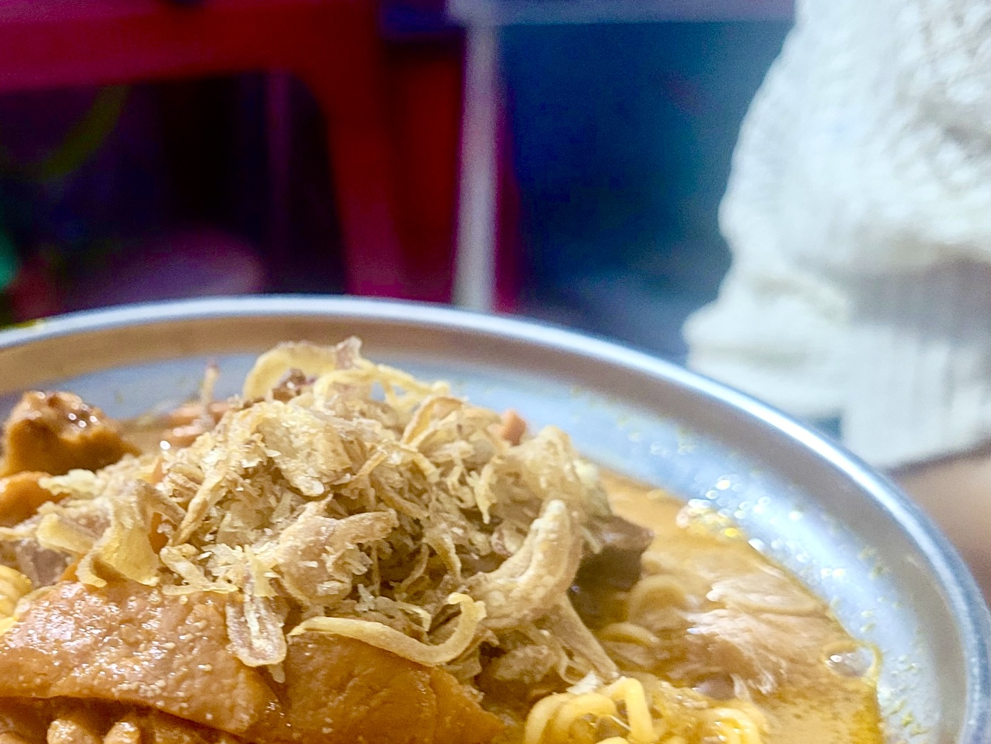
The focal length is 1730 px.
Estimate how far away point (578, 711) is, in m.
0.25
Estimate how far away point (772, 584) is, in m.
0.29
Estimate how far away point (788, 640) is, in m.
0.27
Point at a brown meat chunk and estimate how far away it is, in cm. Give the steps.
Pixel: (230, 690)
Opposite edges: (5, 636), (495, 729)
Apparent span = sqrt((495 - 5)**2 + (729 - 636)**2) = 499 px
True span ~ 6.9 cm
Depth = focal length * true span / apparent span = 1730 * 6.9 / 499 = 23.9 cm
